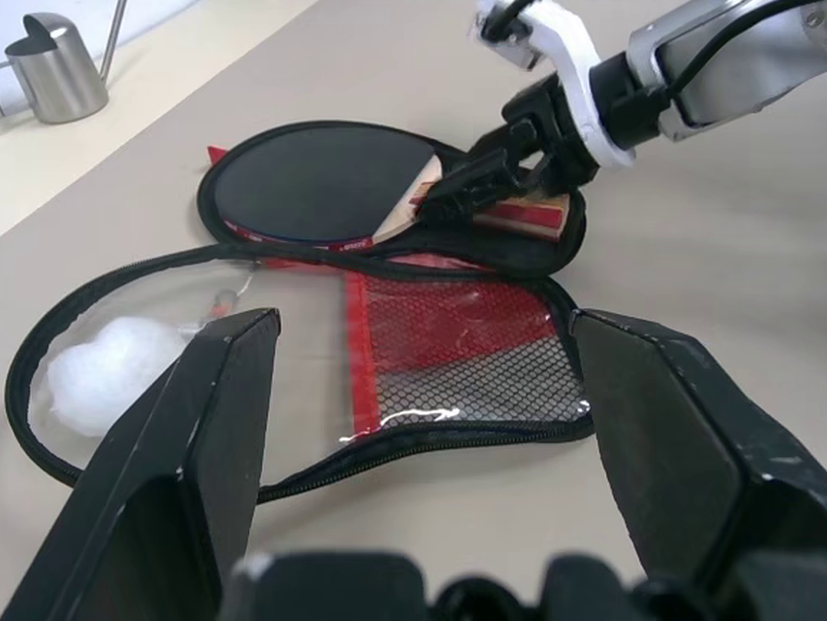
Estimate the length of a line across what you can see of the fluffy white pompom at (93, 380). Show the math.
True span ≈ 5.6 cm
Opposite edges: (59, 417), (150, 320)
Span in pixels = √((150 − 59)² + (417 − 320)²) = 133 px
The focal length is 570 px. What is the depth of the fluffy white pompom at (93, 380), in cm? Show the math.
Distance from the camera = focal length × true span ÷ span in pixels = 570 × 5.6 ÷ 133 = 24.0 cm
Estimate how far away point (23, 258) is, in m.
0.377
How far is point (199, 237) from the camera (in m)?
0.373
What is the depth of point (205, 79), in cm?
58.3
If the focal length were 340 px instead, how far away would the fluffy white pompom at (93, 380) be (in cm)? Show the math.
Distance from the camera = focal length × true span ÷ span in pixels = 340 × 5.6 ÷ 133 = 14.3 cm
